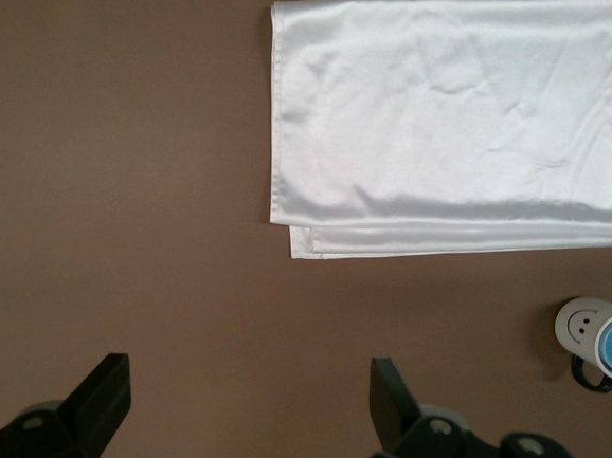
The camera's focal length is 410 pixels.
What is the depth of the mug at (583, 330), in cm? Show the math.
Actual size ≈ 12.5 cm
Edge pixels: (583, 297), (583, 385)
Size in pixels = 385 − 297 = 88 px
Distance = focal length × actual size ÷ size in pixels = 410 × 12.5 ÷ 88 = 58.2 cm
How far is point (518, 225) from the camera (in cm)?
58.5
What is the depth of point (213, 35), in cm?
57.2
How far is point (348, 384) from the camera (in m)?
0.611
